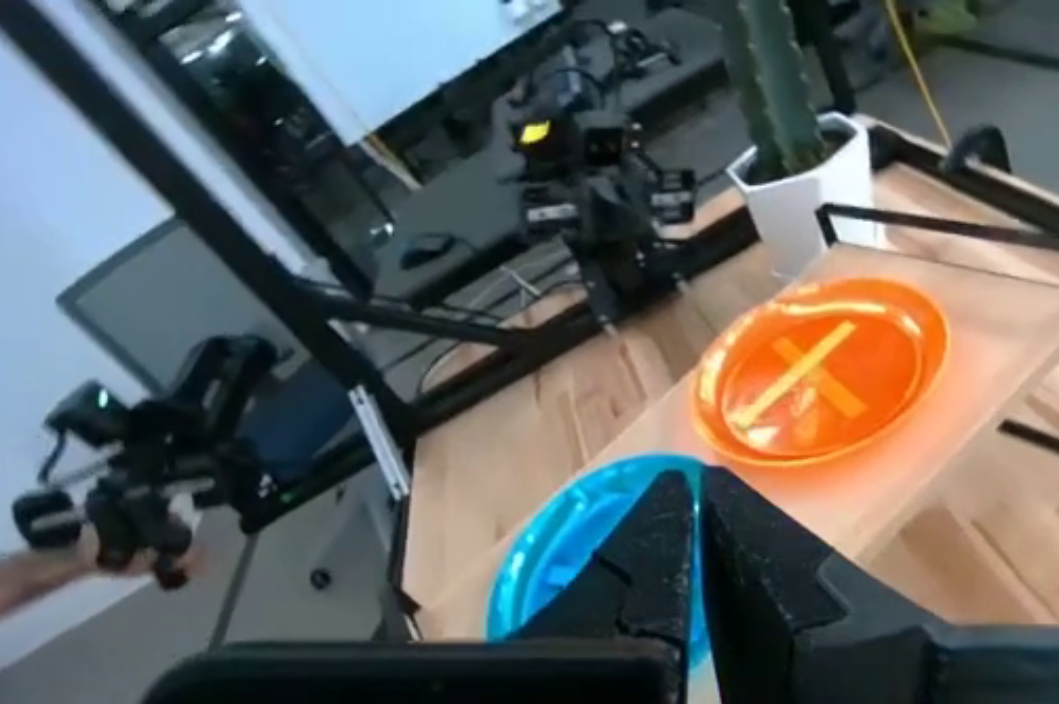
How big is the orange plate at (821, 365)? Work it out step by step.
Physical size: about 15.9 cm
Edge pixels: (699, 431), (939, 311)
Size in the image = sqrt((939 - 699)^2 + (431 - 311)^2) = 268 px
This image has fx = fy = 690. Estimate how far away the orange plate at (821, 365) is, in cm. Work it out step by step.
Distance from the camera = focal length * physical size / size in the image = 690 * 15.9 / 268 = 40.9 cm
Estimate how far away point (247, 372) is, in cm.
102.3
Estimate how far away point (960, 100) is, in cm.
273.5
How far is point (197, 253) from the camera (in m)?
2.05
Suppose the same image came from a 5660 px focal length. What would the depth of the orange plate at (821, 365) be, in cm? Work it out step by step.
Distance from the camera = focal length * physical size / size in the image = 5660 * 15.9 / 268 = 335.8 cm
